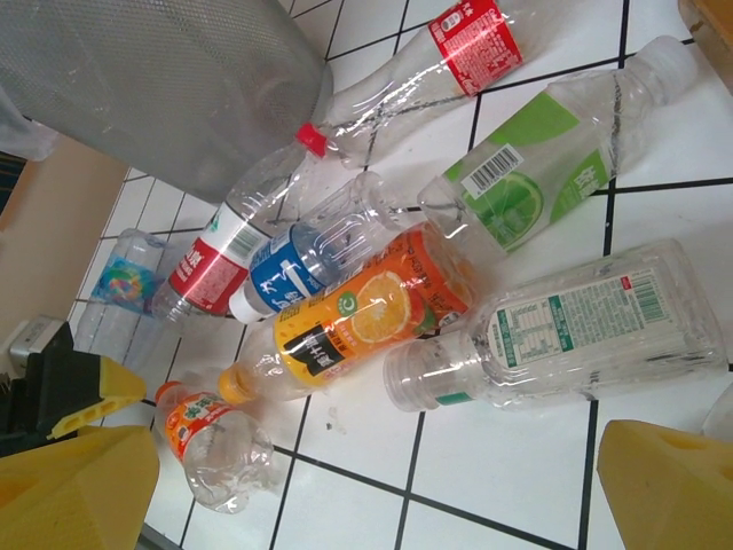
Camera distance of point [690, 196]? about 25 centimetres
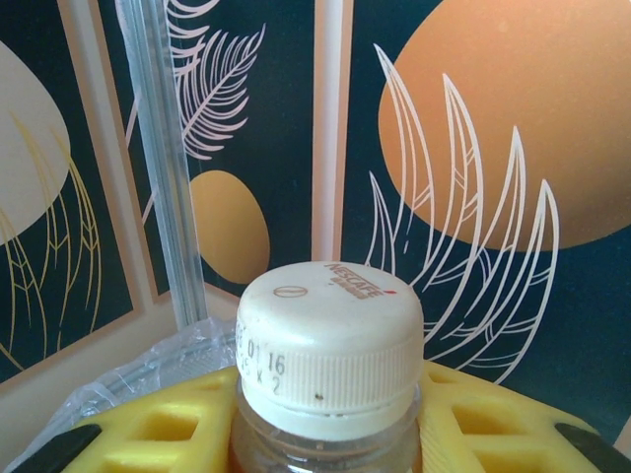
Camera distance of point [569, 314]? about 35 centimetres
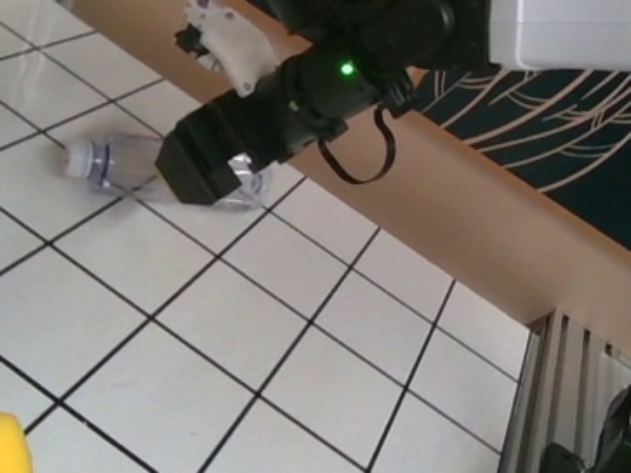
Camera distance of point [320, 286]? about 65 centimetres
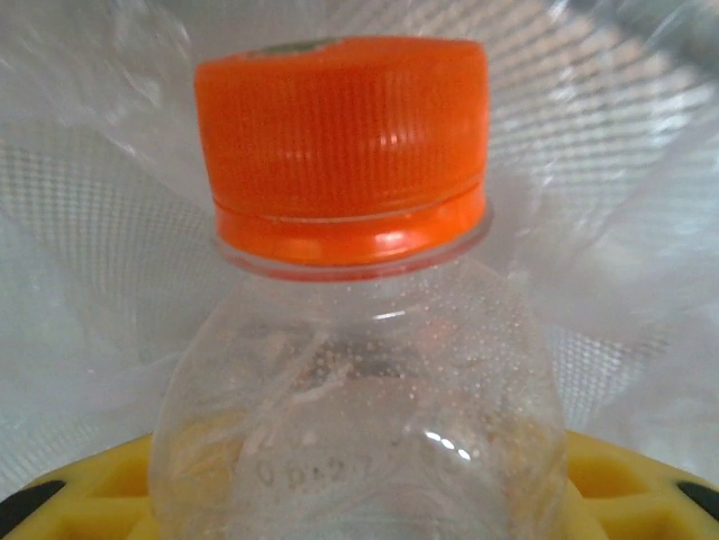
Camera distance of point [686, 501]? about 6 centimetres
